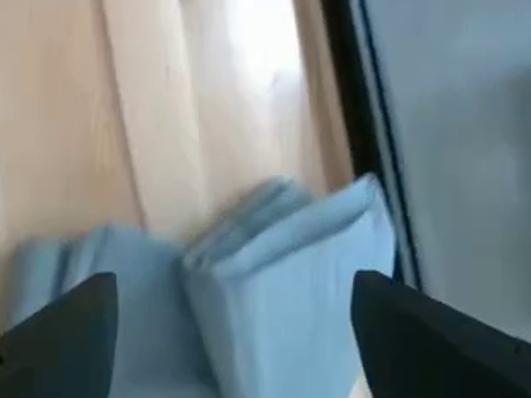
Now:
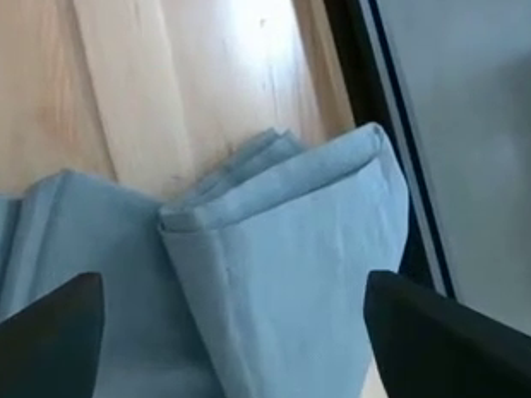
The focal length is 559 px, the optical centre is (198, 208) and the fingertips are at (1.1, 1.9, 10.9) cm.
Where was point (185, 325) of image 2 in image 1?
[197, 351]
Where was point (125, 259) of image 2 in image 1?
[151, 298]
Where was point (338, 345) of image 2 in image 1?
[325, 374]
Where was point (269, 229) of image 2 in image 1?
[275, 277]
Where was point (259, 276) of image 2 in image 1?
[263, 317]
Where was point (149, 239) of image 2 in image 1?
[172, 281]
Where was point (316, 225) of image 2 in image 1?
[314, 274]
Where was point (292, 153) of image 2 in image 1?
[295, 206]
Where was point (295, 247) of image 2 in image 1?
[296, 293]
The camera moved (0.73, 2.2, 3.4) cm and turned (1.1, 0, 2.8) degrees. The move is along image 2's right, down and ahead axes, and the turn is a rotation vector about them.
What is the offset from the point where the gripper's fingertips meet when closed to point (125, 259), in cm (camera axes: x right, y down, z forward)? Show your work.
Same point in image 1: (151, 298)
Lens distortion: small
Without the rotation = (151, 298) rotated by (-1.1, 0, -2.8) degrees = (156, 311)
Parallax in y = 311 - 259 = 52 px
Pixels from centre = 311 - 208 = 103 px
Depth = (focal length * move down - pixels from centre * move ahead) / parallax = (559 * 2.2 - 103 * 3.4) / 52 = (1229.8 - 350.2) / 52 = 879.6 / 52 = 16.9 cm
Right of the camera = (x - centre x) * depth / focal length = (125 - 198) * 16.9 / 559 = -2.2 cm
Down from the camera = (y - centre y) * depth / focal length = (259 - 208) * 16.9 / 559 = 1.5 cm
Offset = (right, down, depth) - fingertips = (-2.2, 1.5, 16.9) - (1.1, 1.9, 10.9) = (-3.3, -0.4, 6.0) cm
Would the fingertips close on that exact spot? no
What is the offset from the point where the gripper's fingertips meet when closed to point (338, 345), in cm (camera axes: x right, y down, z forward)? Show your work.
Same point in image 1: (325, 374)
Lens distortion: small
Without the rotation = (325, 374) rotated by (-1.1, 0, -2.8) degrees = (334, 379)
Parallax in y = 379 - 345 = 34 px
Pixels from centre = 379 - 208 = 171 px
Depth = (focal length * move down - pixels from centre * move ahead) / parallax = (559 * 2.2 - 171 * 3.4) / 34 = (1229.8 - 581.4) / 34 = 648.4 / 34 = 19.1 cm
Right of the camera = (x - centre x) * depth / focal length = (338 - 198) * 19.1 / 559 = 4.8 cm
Down from the camera = (y - centre y) * depth / focal length = (345 - 208) * 19.1 / 559 = 4.7 cm
Offset = (right, down, depth) - fingertips = (4.8, 4.7, 19.1) - (1.1, 1.9, 10.9) = (3.7, 2.8, 8.2) cm
Would the fingertips close on that exact spot? no
